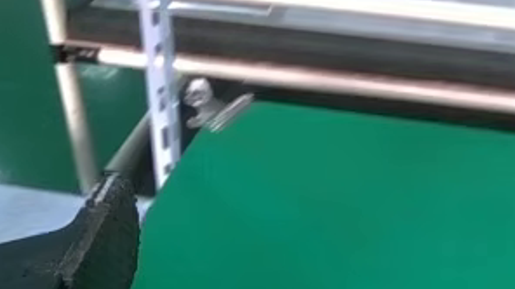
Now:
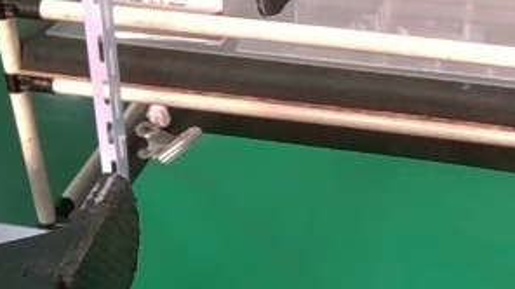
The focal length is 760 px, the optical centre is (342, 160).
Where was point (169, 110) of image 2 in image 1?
[212, 83]
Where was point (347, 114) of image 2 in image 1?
[396, 84]
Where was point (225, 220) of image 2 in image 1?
[279, 186]
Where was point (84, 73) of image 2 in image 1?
[132, 42]
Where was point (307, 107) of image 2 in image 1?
[355, 77]
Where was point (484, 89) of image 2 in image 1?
out of view
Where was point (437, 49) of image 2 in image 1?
[491, 18]
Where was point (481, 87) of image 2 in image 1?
out of view
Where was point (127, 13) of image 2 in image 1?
out of view
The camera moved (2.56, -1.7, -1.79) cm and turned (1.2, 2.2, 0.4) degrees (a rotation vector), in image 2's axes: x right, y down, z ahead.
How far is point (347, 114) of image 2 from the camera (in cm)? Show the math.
Same point in image 1: (396, 84)
Lens distortion: small
With the camera's turn undone = (396, 84) rotated by (-1.2, -2.2, -0.4) degrees = (366, 100)
Shift in x = 366 − 347 = 19 px
Pixels from centre = 366 − 342 = 24 px
Depth = (focal length × move right − pixels from centre × move ahead) / shift = (760 × 2.56 − 24 × (-1.79)) / 19 = (1945.6 − (-42.96)) / 19 = 1988.56 / 19 = 104.7 cm
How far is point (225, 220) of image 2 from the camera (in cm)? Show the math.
Same point in image 1: (279, 186)
Lens distortion: small
With the camera's turn undone = (279, 186) rotated by (-1.2, -2.2, -0.4) degrees = (250, 203)
Shift in x = 250 − 225 = 25 px
Pixels from centre = 250 − 342 = -92 px
Depth = (focal length × move right − pixels from centre × move ahead) / shift = (760 × 2.56 − (-92) × (-1.79)) / 25 = (1945.6 − 164.68) / 25 = 1780.92 / 25 = 71.2 cm
